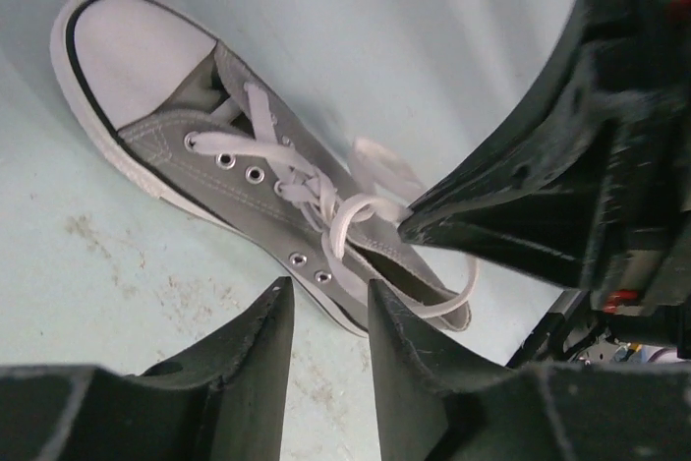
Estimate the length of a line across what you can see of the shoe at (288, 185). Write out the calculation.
Actual size ≈ 24.5 cm
Opposite edges: (54, 26), (469, 309)
Apparent size = √((469 − 54)² + (309 − 26)²) = 502 px
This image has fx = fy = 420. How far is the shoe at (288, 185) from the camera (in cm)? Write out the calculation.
Distance = focal length × actual size ÷ apparent size = 420 × 24.5 ÷ 502 = 20.5 cm
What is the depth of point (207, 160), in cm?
20.3
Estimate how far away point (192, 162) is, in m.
0.20
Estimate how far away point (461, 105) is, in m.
0.36
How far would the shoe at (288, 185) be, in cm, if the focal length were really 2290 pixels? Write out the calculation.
Distance = focal length × actual size ÷ apparent size = 2290 × 24.5 ÷ 502 = 111.8 cm
